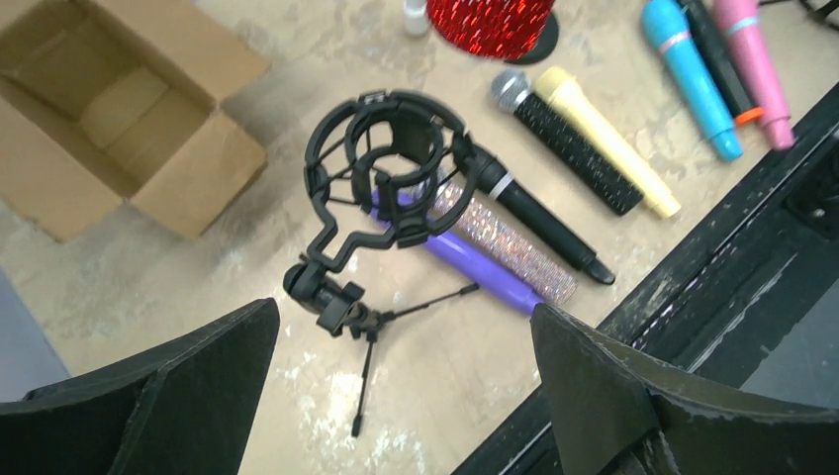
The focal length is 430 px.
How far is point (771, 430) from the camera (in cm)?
4.7
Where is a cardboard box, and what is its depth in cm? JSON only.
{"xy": [124, 69], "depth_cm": 56.5}
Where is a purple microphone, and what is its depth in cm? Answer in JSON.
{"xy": [446, 246], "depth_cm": 48.6}
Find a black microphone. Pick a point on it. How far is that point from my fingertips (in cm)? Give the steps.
Where the fingertips would meet: pixel (403, 310), depth: about 14.8 cm
Black microphone: pixel (516, 99), depth: about 52.3 cm
Ahead = object depth - fingertip depth = 52.3 - 14.8 = 37.5 cm
Right of the fingertips: about 12.0 cm
Down from the fingertips: about -19.6 cm
Distance = sqrt(ahead^2 + right^2 + down^2) = sqrt(37.5^2 + 12.0^2 + (-19.6)^2) = 44.0 cm
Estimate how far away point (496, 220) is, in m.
0.49
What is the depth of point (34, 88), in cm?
49.6
